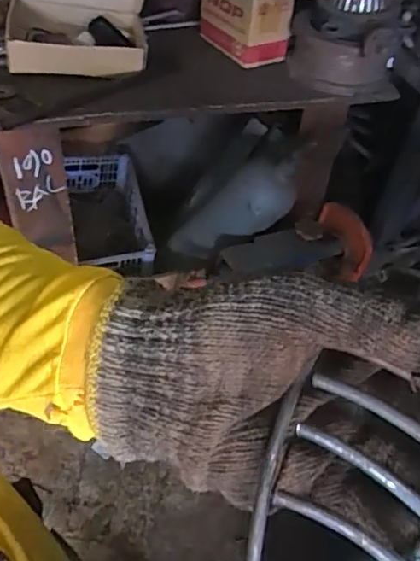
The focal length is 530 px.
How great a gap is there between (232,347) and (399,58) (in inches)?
45.09

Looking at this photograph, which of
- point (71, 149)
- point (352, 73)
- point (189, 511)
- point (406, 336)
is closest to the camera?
point (406, 336)

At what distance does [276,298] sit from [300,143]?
0.998 meters

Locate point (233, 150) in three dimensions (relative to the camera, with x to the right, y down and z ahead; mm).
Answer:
(75, -423, 1712)

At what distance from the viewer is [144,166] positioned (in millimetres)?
1829

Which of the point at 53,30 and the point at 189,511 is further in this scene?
the point at 189,511

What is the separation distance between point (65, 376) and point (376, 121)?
1.413 meters

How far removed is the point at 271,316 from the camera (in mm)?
202

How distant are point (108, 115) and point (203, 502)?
2.974 feet

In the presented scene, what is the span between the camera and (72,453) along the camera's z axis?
51.48 inches

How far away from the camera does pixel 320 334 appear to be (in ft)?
0.673

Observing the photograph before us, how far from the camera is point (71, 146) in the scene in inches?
71.39

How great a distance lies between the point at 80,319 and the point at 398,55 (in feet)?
3.789

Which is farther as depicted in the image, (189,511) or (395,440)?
(189,511)

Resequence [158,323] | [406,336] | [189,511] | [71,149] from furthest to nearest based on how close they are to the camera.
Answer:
[71,149]
[189,511]
[158,323]
[406,336]

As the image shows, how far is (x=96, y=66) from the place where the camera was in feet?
3.319

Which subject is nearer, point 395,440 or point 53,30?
point 395,440

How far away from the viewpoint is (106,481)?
1284 mm

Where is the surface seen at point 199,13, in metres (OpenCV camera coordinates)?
(-0.025, -0.632, 1.216)

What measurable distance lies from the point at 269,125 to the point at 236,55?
0.245m

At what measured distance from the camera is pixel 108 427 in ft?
0.738

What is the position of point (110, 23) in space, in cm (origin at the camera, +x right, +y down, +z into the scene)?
(-21.8, -56.5, 112.2)

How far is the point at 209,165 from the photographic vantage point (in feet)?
5.798
